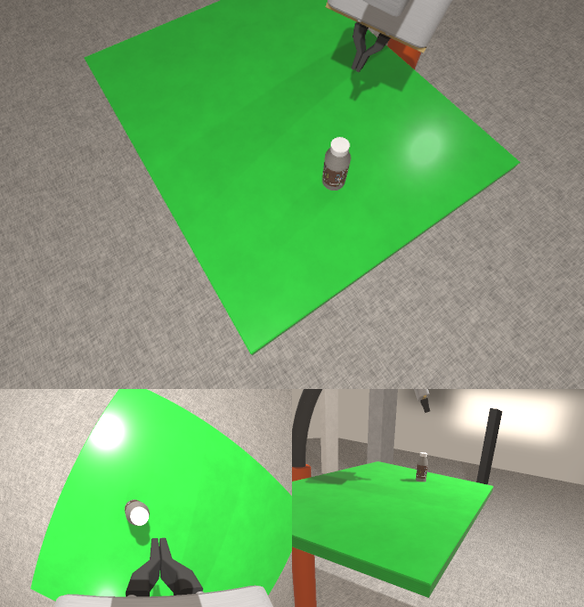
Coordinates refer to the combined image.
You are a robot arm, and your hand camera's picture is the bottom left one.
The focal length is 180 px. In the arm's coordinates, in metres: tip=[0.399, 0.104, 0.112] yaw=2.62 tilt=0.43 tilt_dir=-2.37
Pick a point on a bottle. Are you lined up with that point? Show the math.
Bottle: pixel (137, 513)
Going straight down, the gripper lands at: (138, 517)
Offset right in the image ≈ -0.001 m
Offset up in the image ≈ 0.008 m
Image right, in the arm's axes = (cos(yaw), sin(yaw)) = (cos(2.62), sin(2.62)) = (-0.867, 0.498)
Image up, in the arm's axes = (-sin(yaw), cos(yaw)) = (-0.498, -0.867)
Move = offset right × image right + offset up × image up = -0.001 × (-0.867, 0.498) + 0.008 × (-0.498, -0.867) = (-0.003, -0.007) m
Goal = tip + move = (0.399, 0.104) + (-0.003, -0.007) = (0.396, 0.097) m
Distance to move = √((-0.003)² + (-0.007)²) = 0.008 m
Lined up (within 0.02 m)? 0.008 < 0.02, so yes
